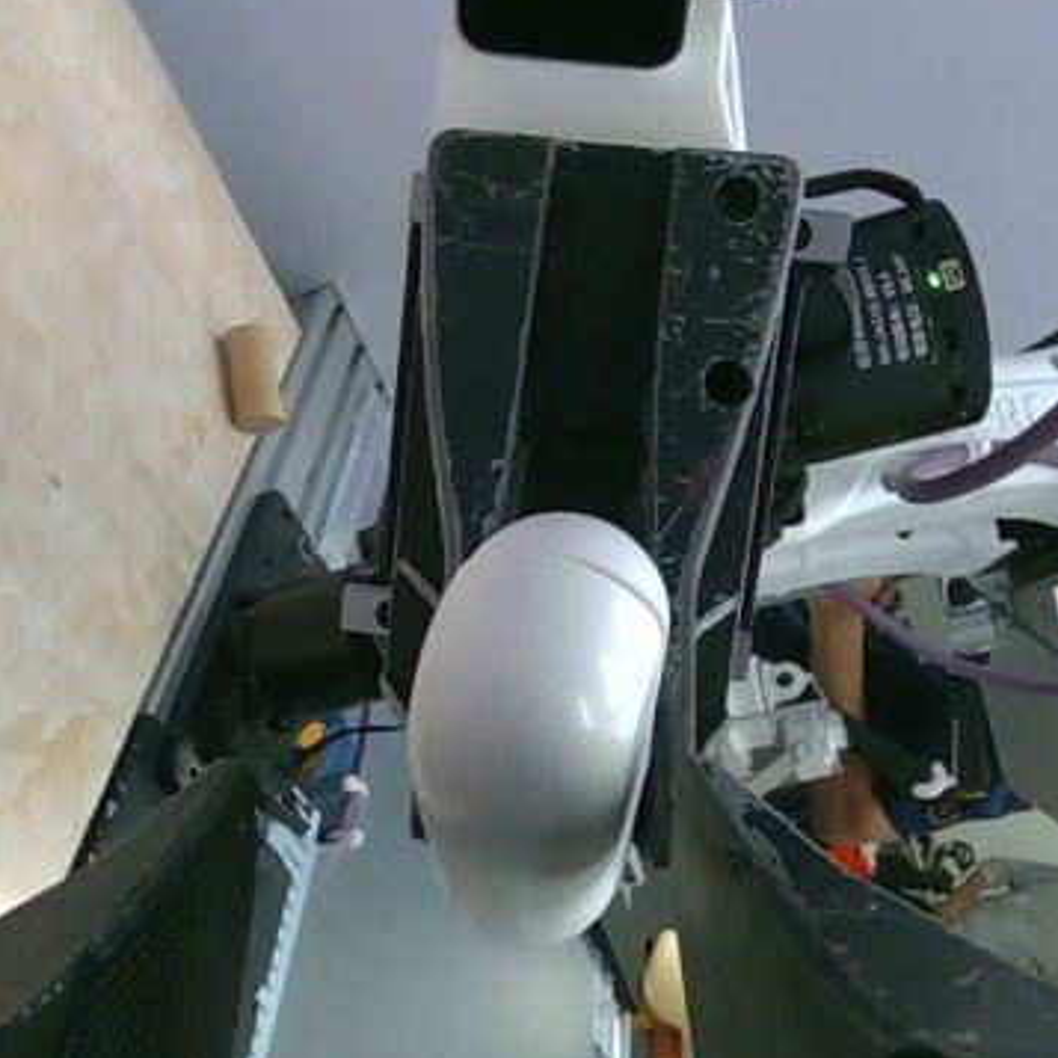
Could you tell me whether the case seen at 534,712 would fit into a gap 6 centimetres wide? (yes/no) yes
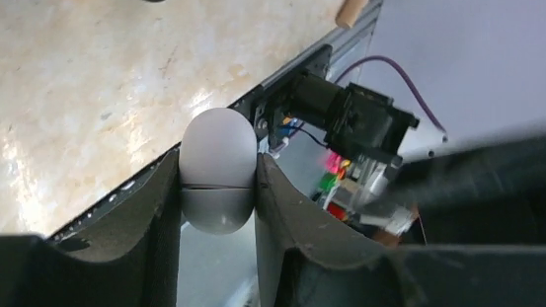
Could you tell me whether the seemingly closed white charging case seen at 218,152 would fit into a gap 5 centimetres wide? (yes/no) yes
